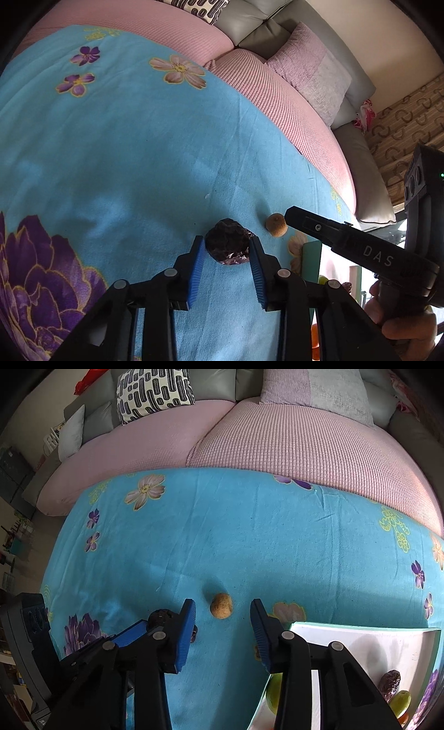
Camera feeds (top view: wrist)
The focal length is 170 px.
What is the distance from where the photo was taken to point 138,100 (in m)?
0.130

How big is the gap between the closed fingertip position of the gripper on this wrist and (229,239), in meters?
0.012

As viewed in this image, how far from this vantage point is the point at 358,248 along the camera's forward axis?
0.082 m

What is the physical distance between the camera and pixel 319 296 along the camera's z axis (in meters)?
0.063

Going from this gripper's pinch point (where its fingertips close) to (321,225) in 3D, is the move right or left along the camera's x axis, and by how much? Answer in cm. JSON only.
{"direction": "right", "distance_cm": 7.9}

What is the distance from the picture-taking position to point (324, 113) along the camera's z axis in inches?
22.20

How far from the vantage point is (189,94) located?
17.4cm

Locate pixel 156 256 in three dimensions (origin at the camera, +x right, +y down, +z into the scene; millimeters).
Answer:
(-47, 41, 105)

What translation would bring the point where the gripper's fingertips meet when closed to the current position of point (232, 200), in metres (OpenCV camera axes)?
(0.007, -0.031, 0.032)

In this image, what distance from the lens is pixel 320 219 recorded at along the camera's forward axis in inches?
4.89

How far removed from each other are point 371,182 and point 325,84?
18.92 inches

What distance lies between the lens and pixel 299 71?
0.464 meters

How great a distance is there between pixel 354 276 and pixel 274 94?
1.666 feet

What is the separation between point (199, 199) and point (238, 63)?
40.6cm

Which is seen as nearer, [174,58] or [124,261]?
[124,261]

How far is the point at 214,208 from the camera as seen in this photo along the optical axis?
0.148 metres

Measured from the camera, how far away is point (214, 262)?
0.130 m

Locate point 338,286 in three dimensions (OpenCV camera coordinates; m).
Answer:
(0.055, 0.044, 0.061)

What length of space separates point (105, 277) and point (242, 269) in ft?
0.369

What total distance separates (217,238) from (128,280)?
7.0cm

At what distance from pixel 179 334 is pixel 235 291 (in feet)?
0.204

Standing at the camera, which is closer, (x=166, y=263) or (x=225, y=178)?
(x=166, y=263)

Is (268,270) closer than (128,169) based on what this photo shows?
Yes

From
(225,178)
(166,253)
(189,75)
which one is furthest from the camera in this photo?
(189,75)

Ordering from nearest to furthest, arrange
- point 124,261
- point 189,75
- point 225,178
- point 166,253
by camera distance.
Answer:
point 124,261, point 166,253, point 225,178, point 189,75

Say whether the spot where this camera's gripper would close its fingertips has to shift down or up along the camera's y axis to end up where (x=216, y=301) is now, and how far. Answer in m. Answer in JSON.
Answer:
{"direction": "down", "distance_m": 0.050}

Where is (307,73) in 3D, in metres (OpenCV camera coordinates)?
(0.308, -0.463, 0.466)
